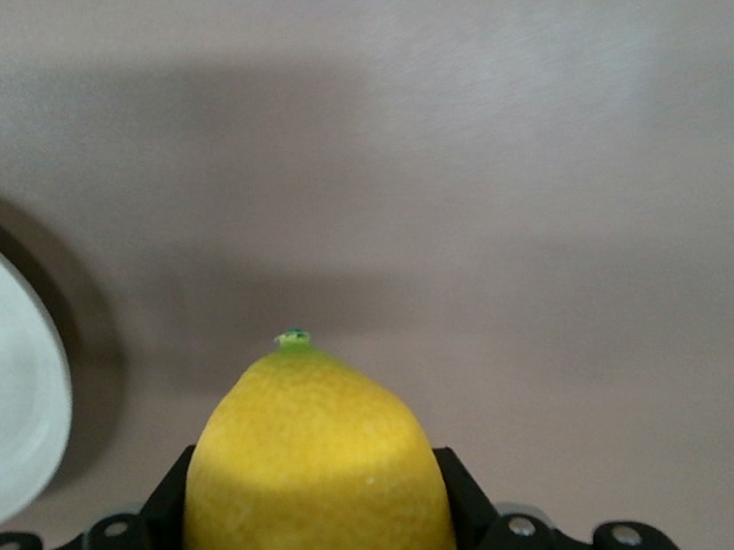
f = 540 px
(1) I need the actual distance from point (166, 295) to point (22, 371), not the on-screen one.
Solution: Around 8.9cm
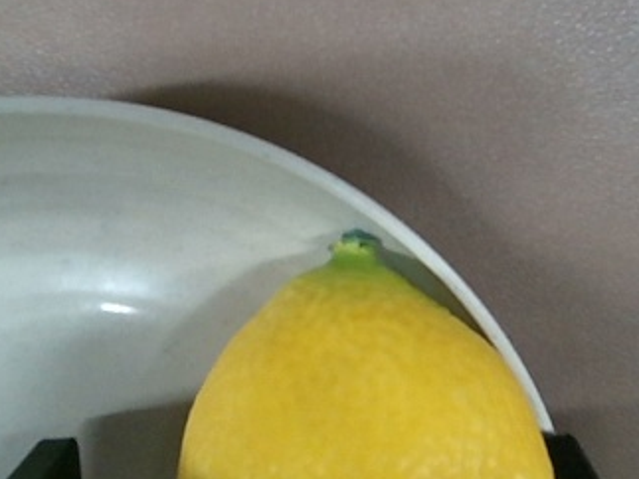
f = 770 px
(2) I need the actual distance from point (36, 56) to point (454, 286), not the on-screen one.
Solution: Around 9.6cm
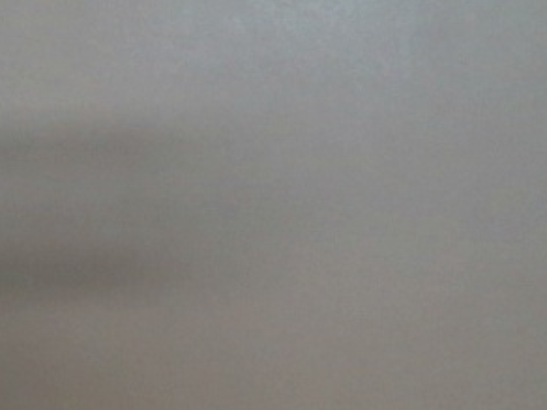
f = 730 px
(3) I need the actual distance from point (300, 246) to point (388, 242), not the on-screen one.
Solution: Around 7.0cm
